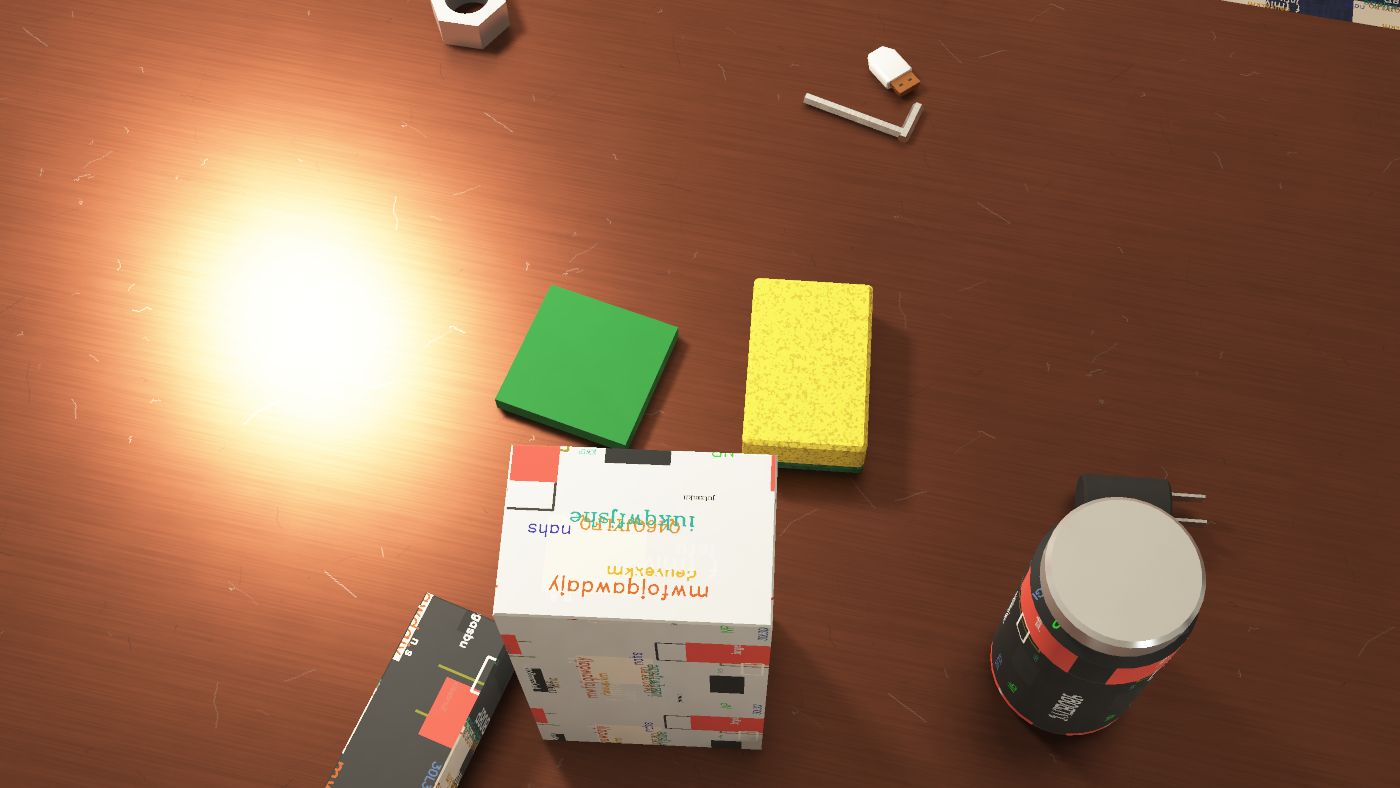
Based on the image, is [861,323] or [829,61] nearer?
[861,323]

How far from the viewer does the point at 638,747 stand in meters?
0.72

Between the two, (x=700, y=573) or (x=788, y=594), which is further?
(x=788, y=594)

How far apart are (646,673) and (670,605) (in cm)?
6.6

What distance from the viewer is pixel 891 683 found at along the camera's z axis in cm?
73.7

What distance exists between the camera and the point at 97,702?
73.7cm

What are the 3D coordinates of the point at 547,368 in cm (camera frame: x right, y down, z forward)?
(-7.6, -1.3, 79.9)

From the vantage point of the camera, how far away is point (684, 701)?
65.6cm

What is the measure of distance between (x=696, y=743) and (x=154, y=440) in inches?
12.14

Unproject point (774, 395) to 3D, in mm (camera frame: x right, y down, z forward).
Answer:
(36, 1, 770)

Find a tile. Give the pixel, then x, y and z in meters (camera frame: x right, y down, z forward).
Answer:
(587, 368), at (-0.056, -0.013, 0.799)

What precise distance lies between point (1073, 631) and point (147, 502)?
44.3 centimetres

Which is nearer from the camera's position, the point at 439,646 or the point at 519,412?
the point at 439,646

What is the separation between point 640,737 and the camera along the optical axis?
714 mm

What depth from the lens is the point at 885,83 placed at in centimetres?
87.8

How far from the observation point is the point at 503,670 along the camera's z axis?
2.367 ft

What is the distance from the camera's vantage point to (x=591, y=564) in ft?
1.88

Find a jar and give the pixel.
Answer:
[1097,615]

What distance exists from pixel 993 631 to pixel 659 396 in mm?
198
